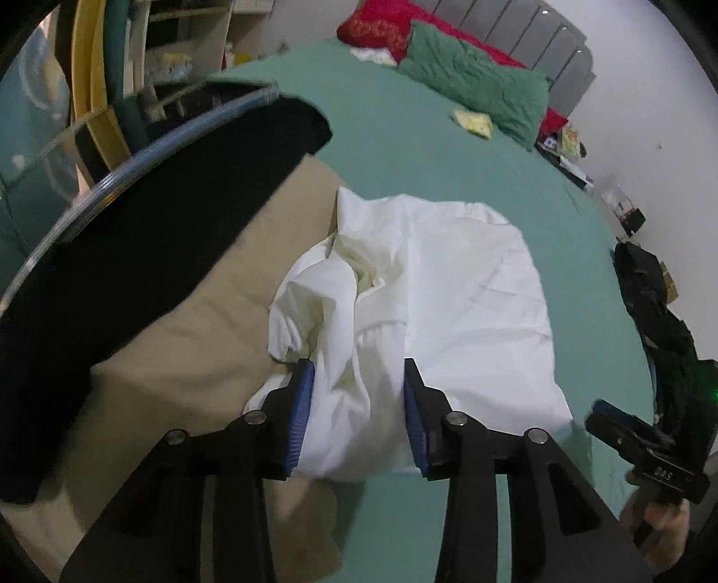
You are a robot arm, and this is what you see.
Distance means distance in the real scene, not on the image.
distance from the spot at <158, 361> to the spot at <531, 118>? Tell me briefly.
Roughly 1.234 m in a straight line.
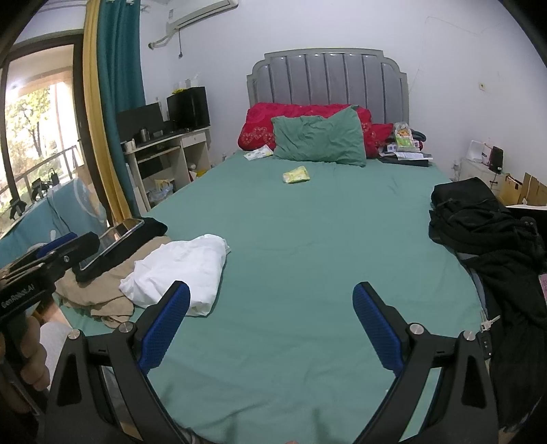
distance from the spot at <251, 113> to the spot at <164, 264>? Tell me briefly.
Roughly 1.493 m in a straight line.
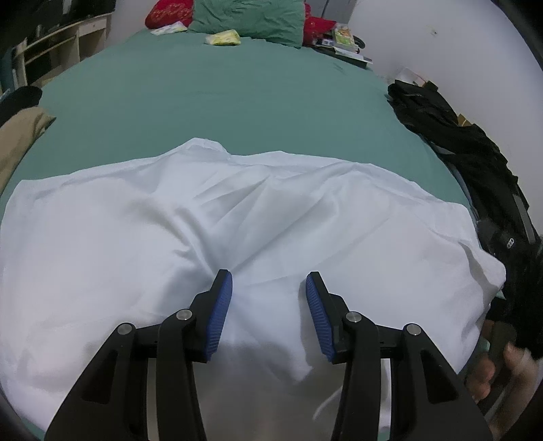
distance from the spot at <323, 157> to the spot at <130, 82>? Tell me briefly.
Roughly 0.364 m in a straight line.
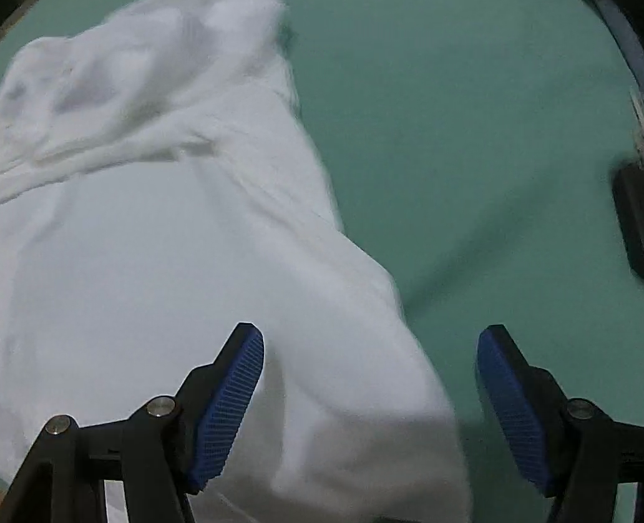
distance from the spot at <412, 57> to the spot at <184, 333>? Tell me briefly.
Roughly 0.188 m in a straight line.
